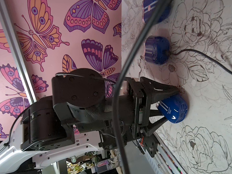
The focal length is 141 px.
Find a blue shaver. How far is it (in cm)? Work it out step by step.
Pixel: (172, 111)
Edge pixels: (165, 117), (183, 99)
Apparent span = √((183 − 165)² + (117 − 99)²) = 25 px
True span ≈ 5.0 cm
Distance from the camera = focal length × true span ÷ apparent span = 141 × 5.0 ÷ 25 = 28.2 cm
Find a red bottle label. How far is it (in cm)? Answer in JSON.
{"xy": [103, 163], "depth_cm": 82.0}
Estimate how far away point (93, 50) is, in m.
0.634
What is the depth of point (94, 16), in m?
0.575
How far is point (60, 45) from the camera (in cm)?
58.1
